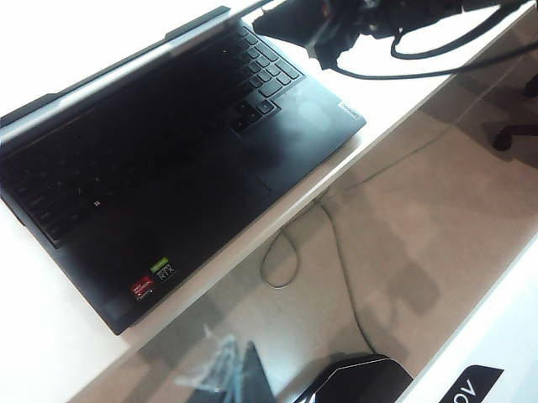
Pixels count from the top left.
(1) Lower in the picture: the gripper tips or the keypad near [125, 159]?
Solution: The gripper tips are lower in the picture.
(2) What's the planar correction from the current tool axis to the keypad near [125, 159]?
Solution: You'd move 5.9 inches left and 2.9 inches down.
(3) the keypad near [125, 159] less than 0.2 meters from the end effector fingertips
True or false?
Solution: False.
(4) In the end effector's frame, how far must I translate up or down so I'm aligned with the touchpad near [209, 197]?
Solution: The gripper should go 4.1 inches down.
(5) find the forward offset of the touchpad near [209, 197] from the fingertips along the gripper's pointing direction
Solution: 11.0 inches or so.
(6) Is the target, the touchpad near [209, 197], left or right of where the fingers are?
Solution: Left, as far as I can tell.
